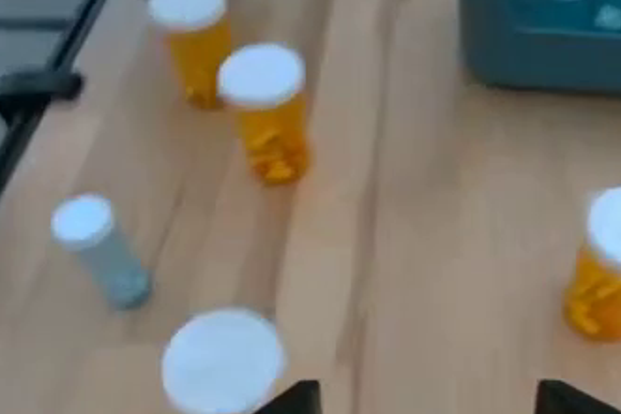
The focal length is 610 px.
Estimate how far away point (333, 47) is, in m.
0.430
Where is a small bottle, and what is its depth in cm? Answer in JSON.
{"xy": [89, 233], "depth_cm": 27.0}
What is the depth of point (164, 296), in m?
0.322
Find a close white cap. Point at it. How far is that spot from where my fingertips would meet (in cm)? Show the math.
Where the fingertips would meet: pixel (427, 401), depth ≈ 10.9 cm
Close white cap: pixel (259, 79), depth ≈ 31.3 cm
Forward = object depth − fingertip depth = 31.3 − 10.9 = 20.4 cm
Right of the fingertips ≈ -6.7 cm
Down from the fingertips ≈ -13.2 cm
Straight-line distance = √(forward² + right² + down²) = √(20.4² + (-6.7)² + (-13.2)²) = 25.2 cm
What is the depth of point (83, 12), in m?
0.474
